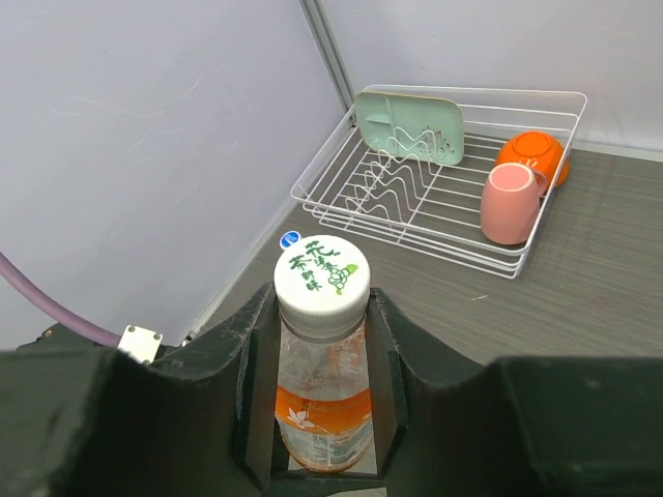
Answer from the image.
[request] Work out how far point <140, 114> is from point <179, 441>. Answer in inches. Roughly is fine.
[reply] 27 inches
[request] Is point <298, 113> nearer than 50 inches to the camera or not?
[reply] yep
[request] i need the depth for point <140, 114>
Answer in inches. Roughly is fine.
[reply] 25 inches
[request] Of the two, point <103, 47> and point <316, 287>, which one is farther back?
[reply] point <103, 47>
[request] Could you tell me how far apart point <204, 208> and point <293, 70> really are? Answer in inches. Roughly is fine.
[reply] 13 inches
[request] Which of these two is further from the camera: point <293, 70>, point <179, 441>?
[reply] point <293, 70>
